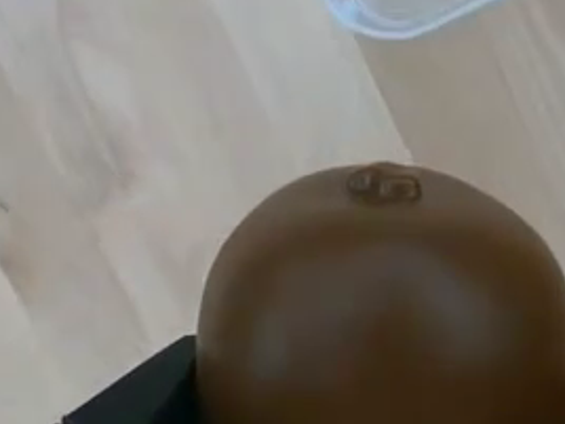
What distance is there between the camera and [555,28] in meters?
0.266

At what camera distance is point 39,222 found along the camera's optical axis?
1.028ft

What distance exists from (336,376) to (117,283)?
24.9 centimetres

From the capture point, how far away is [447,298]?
0.075 m

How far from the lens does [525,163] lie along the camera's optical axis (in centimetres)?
27.5

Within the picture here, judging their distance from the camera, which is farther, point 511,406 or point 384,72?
point 384,72

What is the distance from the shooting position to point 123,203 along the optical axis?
306 mm

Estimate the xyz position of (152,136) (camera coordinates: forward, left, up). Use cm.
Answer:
(30.0, 5.5, 3.2)

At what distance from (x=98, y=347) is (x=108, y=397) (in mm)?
244

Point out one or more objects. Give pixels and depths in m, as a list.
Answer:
- brown kiwi [386, 368]: 0.075 m

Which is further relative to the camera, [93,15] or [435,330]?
[93,15]

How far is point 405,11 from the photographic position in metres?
0.276

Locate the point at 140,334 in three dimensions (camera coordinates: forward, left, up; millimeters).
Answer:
(312, 64, -56)

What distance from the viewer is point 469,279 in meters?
0.077

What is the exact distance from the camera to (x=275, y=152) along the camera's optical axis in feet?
0.957

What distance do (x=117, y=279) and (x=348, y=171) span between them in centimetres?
23.5

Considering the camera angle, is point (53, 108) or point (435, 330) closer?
point (435, 330)

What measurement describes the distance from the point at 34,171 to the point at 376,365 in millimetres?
266
